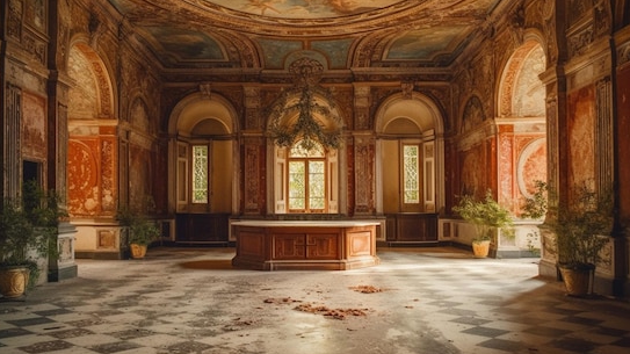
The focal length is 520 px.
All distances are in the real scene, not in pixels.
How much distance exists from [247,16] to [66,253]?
24.3 feet

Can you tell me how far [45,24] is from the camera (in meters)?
9.41

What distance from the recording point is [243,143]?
17.5 m

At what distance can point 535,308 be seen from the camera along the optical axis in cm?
680

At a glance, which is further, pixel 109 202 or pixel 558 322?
pixel 109 202

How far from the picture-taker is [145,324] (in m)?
5.87

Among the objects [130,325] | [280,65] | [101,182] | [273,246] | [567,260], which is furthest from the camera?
[280,65]

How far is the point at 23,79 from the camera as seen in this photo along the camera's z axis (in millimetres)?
8525

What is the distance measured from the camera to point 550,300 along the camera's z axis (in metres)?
7.34

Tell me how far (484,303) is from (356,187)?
10.4 m

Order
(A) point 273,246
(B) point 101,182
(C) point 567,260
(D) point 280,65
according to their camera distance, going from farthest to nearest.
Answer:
1. (D) point 280,65
2. (B) point 101,182
3. (A) point 273,246
4. (C) point 567,260

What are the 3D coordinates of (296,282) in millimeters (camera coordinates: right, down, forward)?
(-329, 1869, 9171)

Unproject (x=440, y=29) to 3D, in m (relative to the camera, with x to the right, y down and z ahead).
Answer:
(3.46, -4.07, 14.41)

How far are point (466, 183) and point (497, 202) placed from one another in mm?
2889

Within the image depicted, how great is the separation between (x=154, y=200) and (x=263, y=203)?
3574 millimetres

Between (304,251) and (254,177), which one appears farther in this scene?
(254,177)

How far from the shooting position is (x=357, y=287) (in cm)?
859

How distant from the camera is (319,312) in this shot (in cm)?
656

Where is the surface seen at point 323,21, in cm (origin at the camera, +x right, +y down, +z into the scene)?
(22, -423, 1416)

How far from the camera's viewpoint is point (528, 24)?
10745 millimetres

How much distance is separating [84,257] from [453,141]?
1167cm

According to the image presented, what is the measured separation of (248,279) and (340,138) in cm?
491
